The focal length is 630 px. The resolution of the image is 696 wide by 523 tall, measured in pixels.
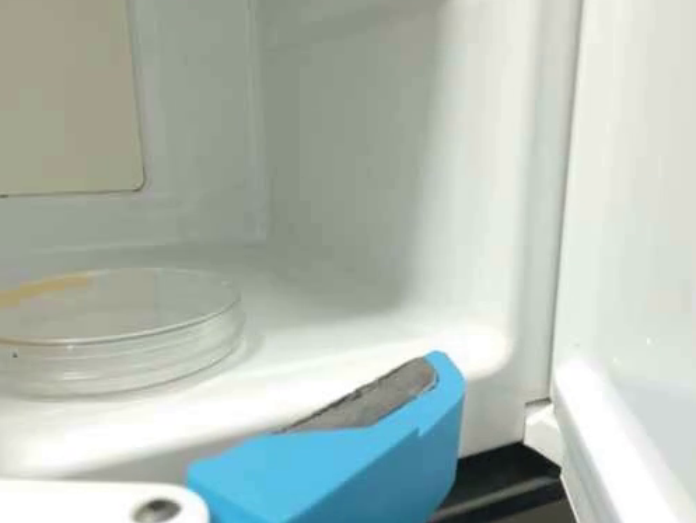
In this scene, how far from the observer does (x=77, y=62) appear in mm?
389

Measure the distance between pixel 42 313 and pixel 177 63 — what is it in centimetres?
21.7

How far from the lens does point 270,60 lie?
417 mm

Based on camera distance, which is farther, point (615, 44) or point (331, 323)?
point (331, 323)

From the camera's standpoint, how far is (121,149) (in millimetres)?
408

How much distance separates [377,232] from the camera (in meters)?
0.317

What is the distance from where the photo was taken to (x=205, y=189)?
1.422ft

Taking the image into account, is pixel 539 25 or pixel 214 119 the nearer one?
pixel 539 25

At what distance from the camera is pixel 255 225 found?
45.2cm

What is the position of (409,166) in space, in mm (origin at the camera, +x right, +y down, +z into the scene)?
(27, -42, 283)

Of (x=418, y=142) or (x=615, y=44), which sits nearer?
(x=615, y=44)

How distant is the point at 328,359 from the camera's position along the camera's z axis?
23.0 centimetres

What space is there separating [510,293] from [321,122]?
0.180m

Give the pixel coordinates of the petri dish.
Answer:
(119, 334)

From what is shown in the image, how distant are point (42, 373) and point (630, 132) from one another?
0.195 m

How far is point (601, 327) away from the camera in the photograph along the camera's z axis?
21.1 cm

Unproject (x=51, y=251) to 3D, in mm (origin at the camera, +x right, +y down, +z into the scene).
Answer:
(-188, -6, 405)

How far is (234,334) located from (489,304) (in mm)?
96
